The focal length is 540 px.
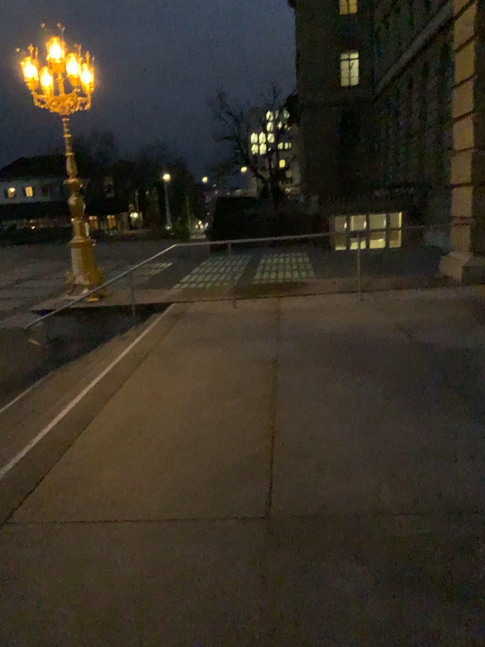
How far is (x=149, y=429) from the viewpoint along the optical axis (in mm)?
3854

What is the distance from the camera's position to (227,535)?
8.41ft

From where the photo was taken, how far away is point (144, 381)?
490 centimetres

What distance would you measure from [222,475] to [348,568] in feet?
3.47

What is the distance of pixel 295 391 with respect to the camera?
4.38 meters

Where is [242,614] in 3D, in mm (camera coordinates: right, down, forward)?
(4, 1143, 2068)

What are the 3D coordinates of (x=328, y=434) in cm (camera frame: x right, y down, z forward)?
(58, 78, 357)

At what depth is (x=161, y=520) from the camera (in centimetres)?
273

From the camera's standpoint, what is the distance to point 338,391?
170 inches

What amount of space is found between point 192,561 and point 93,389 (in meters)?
2.84

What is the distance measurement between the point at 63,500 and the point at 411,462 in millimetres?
1984

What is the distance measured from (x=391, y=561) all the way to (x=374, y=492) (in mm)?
554

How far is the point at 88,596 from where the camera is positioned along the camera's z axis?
2.22 m

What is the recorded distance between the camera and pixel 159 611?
83.0 inches

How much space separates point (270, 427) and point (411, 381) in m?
1.37

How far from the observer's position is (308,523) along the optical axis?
103 inches

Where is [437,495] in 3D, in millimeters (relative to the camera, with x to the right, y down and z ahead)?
(1001, 915, 2756)

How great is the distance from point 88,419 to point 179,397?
29.2 inches
